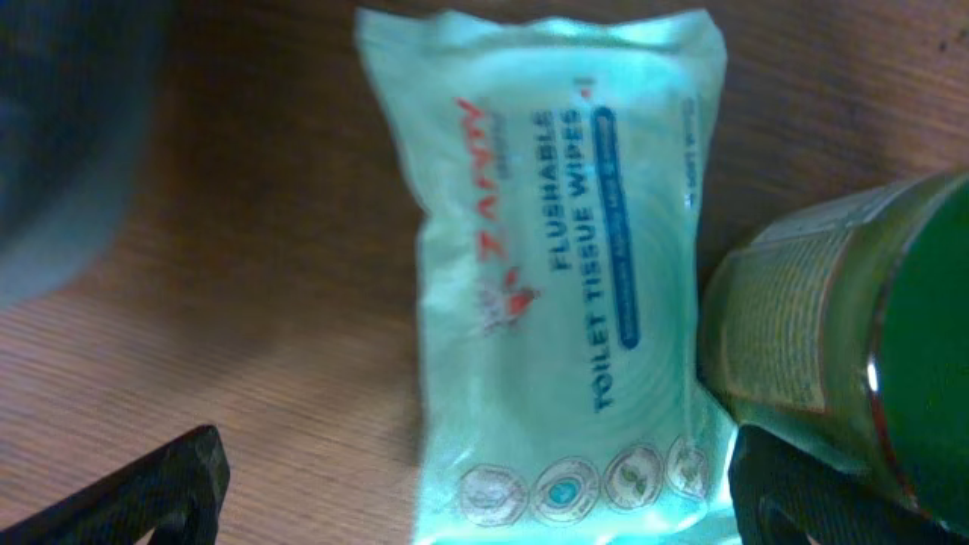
Q1. How far does the arm still need to advance before the fingertips are even with the teal packet, in inches?
A1. That'd be 1.2 inches.

Q2. I'm aiming for the green jar: left or right from here?
A2. From what I can see, right.

Q3. how much sideways and how much vertical for the gripper to target the teal packet
In inches, please.
A3. Adjust 0.5 inches right and 2.3 inches up.

Q4. According to the camera on the gripper, do we move up or down to point at the green jar?
A4. Up, in the image.

